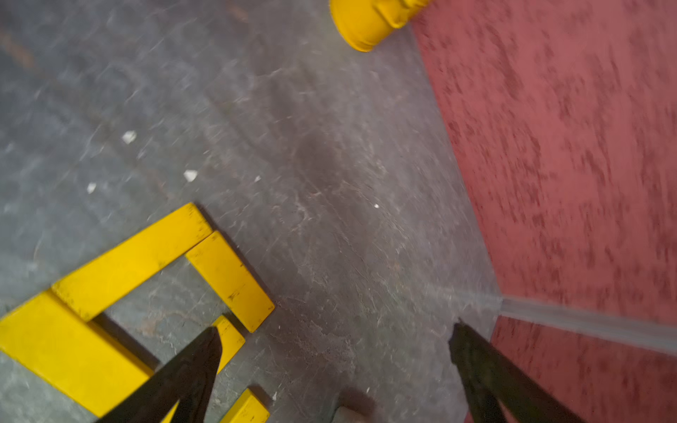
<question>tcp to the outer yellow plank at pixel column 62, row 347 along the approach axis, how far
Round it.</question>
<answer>Something like 3 cm.</answer>
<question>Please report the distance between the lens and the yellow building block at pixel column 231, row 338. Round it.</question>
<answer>Somewhere near 21 cm.</answer>
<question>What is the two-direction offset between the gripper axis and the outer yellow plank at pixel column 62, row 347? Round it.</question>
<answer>Jog 17 cm to the left and 5 cm down.</answer>
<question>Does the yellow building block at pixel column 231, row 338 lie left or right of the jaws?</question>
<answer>Easy: left.</answer>
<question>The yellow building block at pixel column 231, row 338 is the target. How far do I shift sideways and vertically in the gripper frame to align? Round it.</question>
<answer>To line the gripper up with the yellow building block at pixel column 231, row 338 in its own frame, it should move 9 cm to the left and 10 cm down.</answer>
